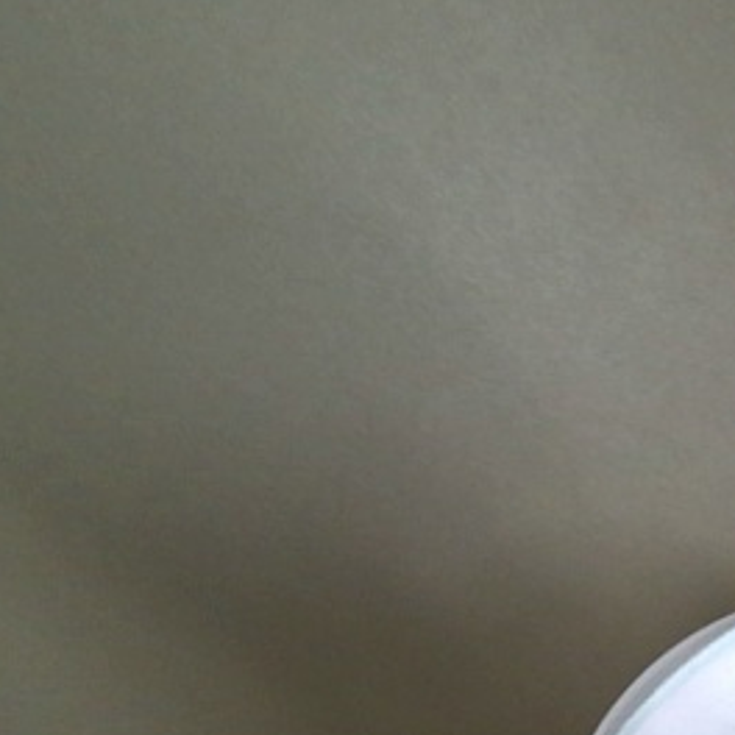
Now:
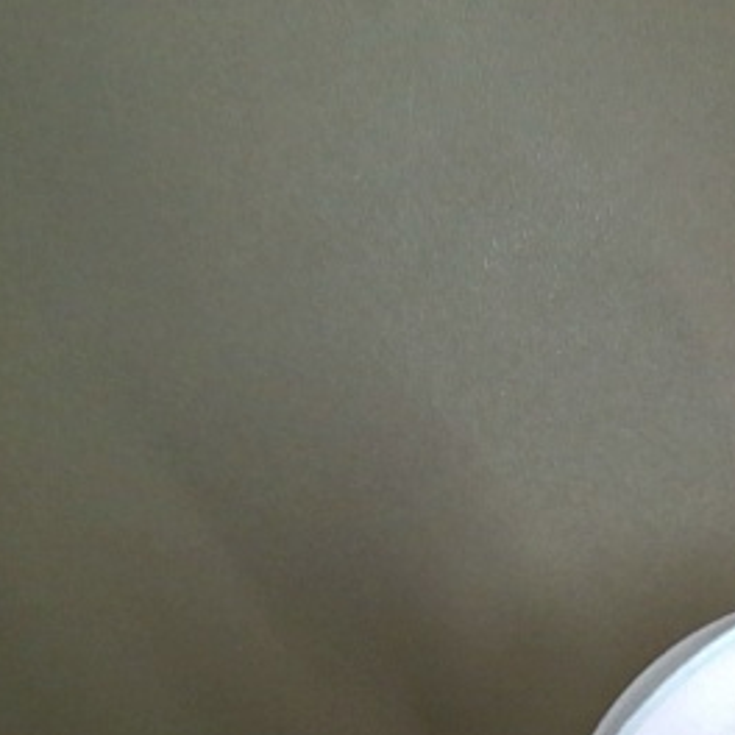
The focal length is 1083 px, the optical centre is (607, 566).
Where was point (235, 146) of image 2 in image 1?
[416, 237]
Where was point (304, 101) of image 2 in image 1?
[461, 181]
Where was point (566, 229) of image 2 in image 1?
[704, 224]
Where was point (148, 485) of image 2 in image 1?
[426, 537]
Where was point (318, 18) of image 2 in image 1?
[452, 107]
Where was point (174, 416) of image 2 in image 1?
[430, 474]
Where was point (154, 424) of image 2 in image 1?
[417, 486]
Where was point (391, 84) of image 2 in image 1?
[527, 145]
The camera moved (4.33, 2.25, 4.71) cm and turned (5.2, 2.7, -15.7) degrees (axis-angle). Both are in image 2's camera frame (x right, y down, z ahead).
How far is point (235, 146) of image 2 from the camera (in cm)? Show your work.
Match in image 1: (416, 237)
Lens distortion: small
Corrected for the turn = (416, 237) rotated by (-5.2, -2.7, 15.7) degrees = (451, 293)
Disparity in x = 451 - 235 = 216 px
Pixels from centre = 451 - 607 = -156 px
Depth = (focal length * move right - pixels from centre * move ahead) / disparity = (1083 * 4.33 - (-156) * 4.71) / 216 = (4689.39 - (-734.76)) / 216 = 5424.15 / 216 = 25.1 cm
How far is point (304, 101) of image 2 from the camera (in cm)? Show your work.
Match in image 1: (461, 181)
Lens distortion: small
Corrected for the turn = (461, 181) rotated by (-5.2, -2.7, 15.7) degrees = (508, 255)
Disparity in x = 508 - 304 = 204 px
Pixels from centre = 508 - 607 = -99 px
Depth = (focal length * move right - pixels from centre * move ahead) / disparity = (1083 * 4.33 - (-99) * 4.71) / 204 = (4689.39 - (-466.29)) / 204 = 5155.68 / 204 = 25.3 cm
